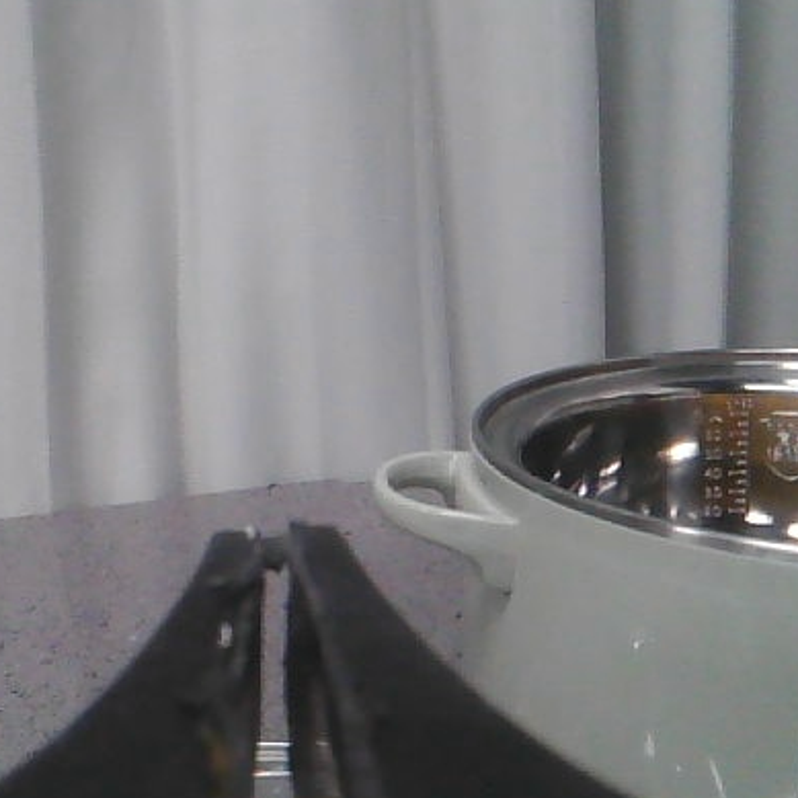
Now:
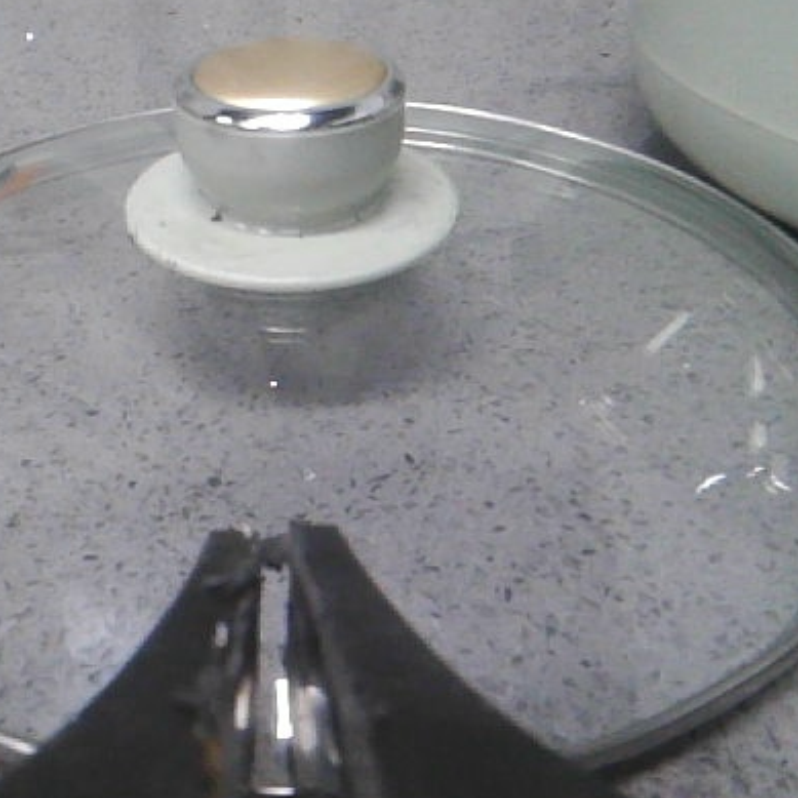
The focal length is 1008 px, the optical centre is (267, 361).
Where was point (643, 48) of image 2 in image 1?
hidden
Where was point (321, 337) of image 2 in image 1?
out of view
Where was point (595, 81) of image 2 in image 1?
hidden
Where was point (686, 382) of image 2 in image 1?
out of view
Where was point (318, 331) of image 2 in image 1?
out of view
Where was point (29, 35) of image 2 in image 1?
out of view
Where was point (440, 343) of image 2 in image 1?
out of view
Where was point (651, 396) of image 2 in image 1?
out of view
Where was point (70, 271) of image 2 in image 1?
out of view
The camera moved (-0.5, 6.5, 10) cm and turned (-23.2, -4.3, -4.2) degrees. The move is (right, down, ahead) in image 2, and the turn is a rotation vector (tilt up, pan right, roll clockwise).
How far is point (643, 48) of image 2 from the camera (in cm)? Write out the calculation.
Match in image 1: hidden, so can't triangulate
Depth by eye: about 27.8 cm
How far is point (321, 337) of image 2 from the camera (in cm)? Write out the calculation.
Match in image 1: out of view, so can't triangulate
Depth by eye: about 23.8 cm
